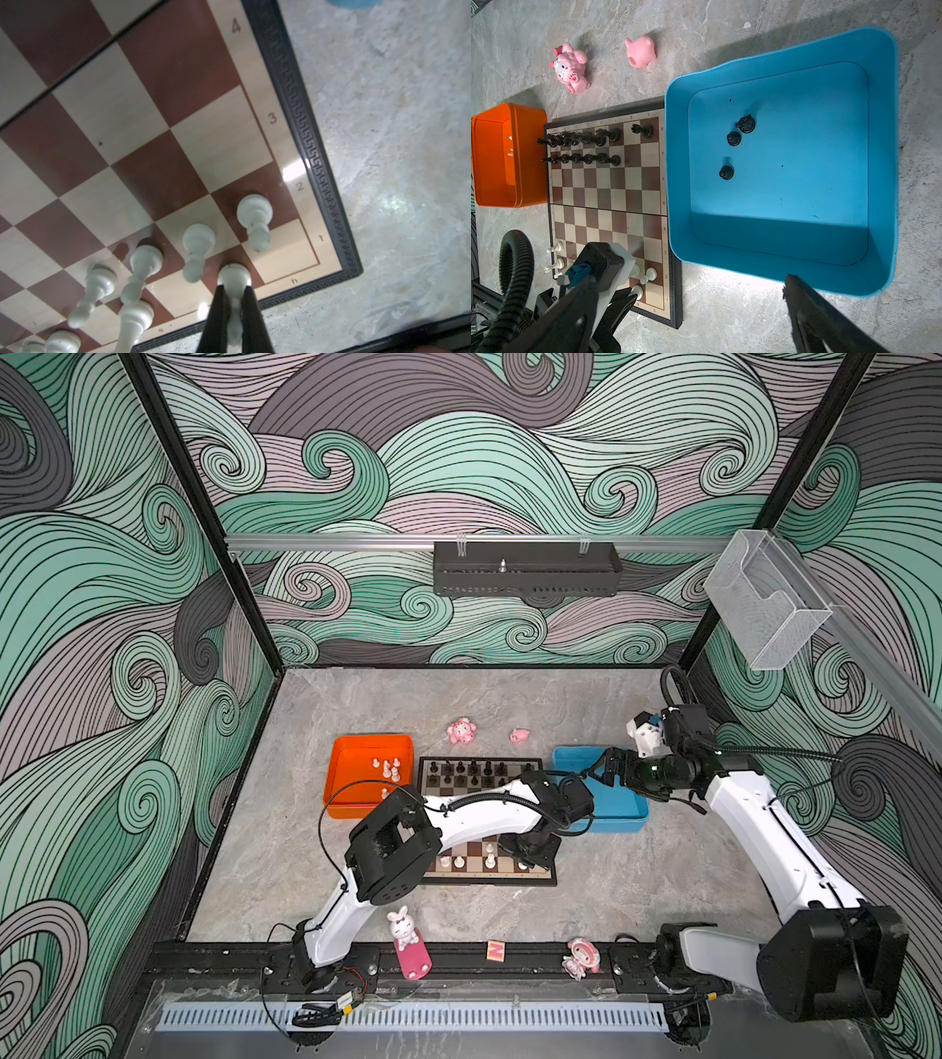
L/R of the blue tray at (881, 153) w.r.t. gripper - right
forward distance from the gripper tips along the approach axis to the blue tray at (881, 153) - 8 centimeters
